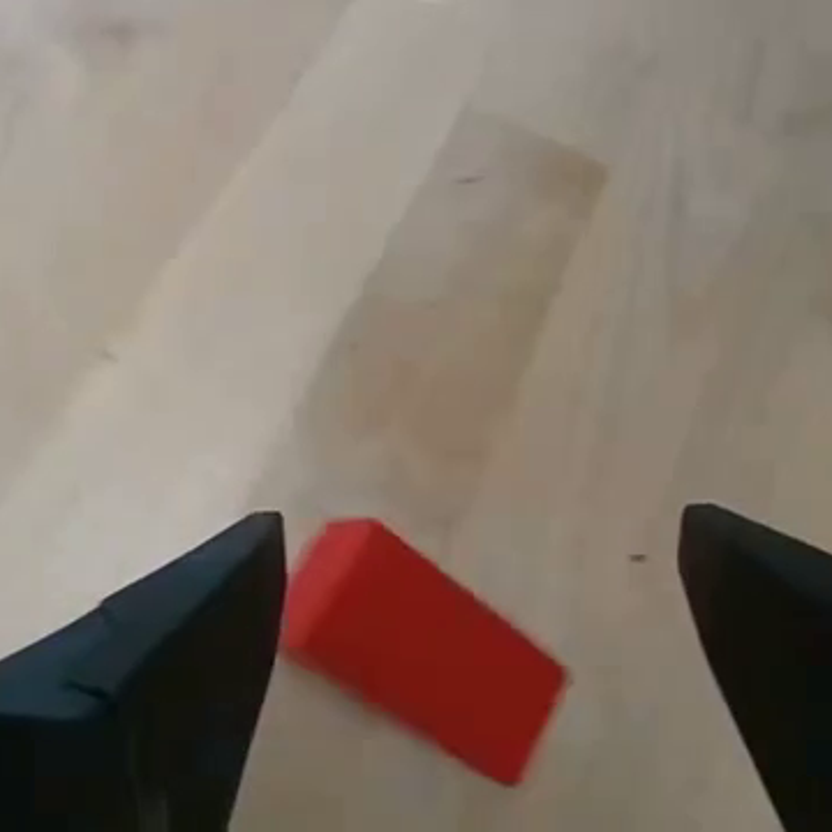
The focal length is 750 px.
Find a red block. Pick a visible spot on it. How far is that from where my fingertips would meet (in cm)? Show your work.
Where the fingertips would meet: at (475, 554), depth ≈ 11.0 cm
Red block: at (391, 632), depth ≈ 14.8 cm
Forward = object depth − fingertip depth = 14.8 − 11.0 = 3.8 cm
Right of the fingertips ≈ -1.3 cm
Down from the fingertips ≈ 2.2 cm
Distance = √(forward² + right² + down²) = √(3.8² + (-1.3)² + 2.2²) = 4.6 cm
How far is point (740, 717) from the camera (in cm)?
8.8
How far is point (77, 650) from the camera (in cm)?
6.7
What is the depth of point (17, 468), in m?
0.166
